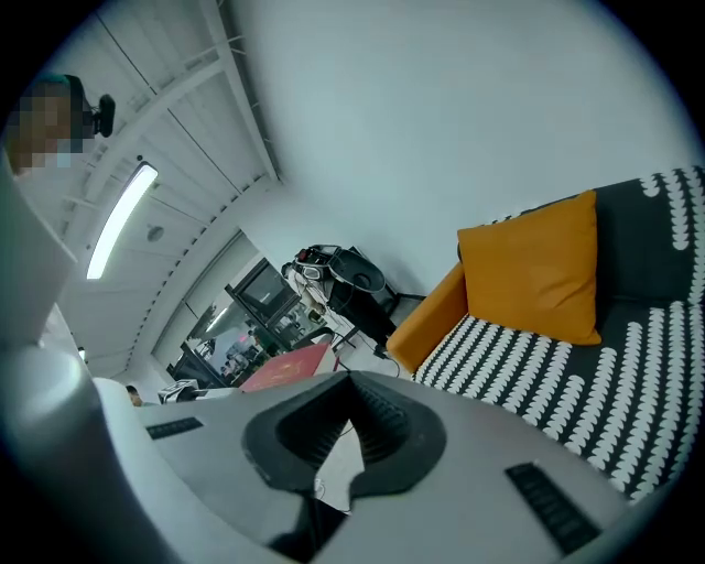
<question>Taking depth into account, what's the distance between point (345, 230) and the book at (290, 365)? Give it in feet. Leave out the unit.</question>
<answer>6.0</answer>
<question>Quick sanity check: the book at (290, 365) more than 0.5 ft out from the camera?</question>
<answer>yes</answer>
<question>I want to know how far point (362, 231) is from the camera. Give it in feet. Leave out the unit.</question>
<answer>5.3</answer>
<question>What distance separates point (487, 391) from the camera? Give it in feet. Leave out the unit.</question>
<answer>1.2</answer>
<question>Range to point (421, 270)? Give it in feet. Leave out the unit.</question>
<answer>4.4</answer>
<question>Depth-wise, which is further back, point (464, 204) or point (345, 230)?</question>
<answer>point (345, 230)</answer>
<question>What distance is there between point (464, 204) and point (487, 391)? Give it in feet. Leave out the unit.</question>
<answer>2.4</answer>
